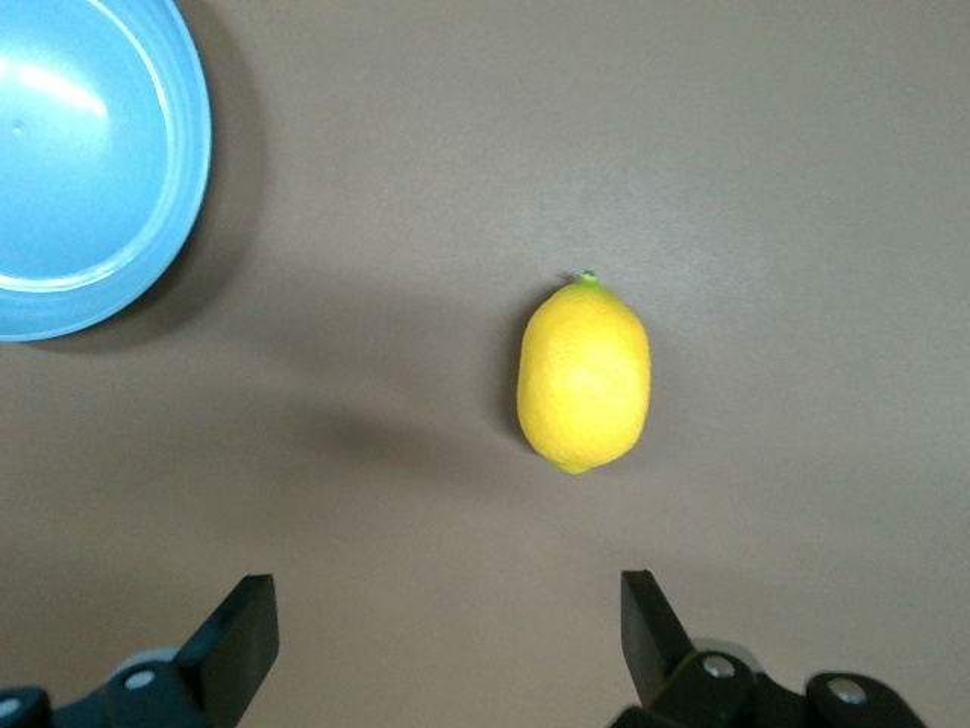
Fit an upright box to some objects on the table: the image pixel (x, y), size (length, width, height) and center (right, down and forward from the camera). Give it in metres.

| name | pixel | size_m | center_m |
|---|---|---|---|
| yellow lemon | [584, 384] | [0.085, 0.055, 0.060] | [0.043, 0.003, 0.274] |

